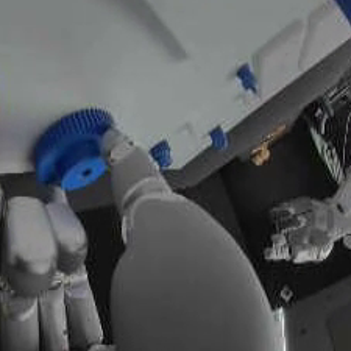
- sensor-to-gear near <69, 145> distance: 4 in
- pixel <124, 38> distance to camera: 4 in
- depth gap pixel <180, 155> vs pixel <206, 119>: 3 in
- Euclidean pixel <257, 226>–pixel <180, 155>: 93 in
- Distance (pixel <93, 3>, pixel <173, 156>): 10 in
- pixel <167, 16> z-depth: 4 in
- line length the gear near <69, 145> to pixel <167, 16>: 3 in
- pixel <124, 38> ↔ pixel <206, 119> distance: 7 in
